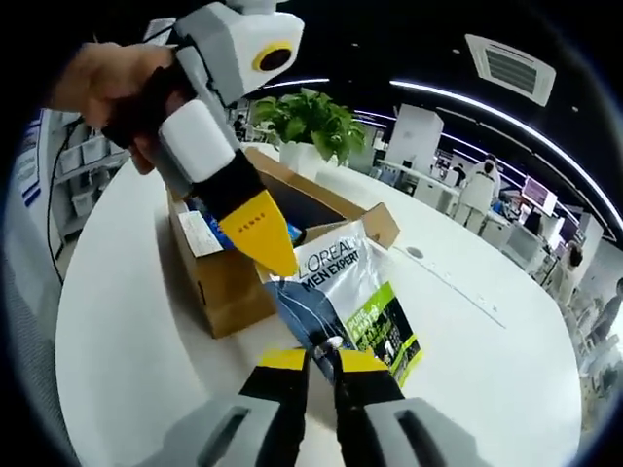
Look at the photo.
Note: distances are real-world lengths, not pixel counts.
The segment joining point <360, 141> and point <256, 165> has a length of 13.4 in.
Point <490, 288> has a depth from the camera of 13.7 in.
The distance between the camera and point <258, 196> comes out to 3.1 in.
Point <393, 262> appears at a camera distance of 13.4 in.
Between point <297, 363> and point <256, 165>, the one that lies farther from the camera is point <256, 165>.
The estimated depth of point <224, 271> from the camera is 4.9 in.
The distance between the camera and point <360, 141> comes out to 21.7 in.
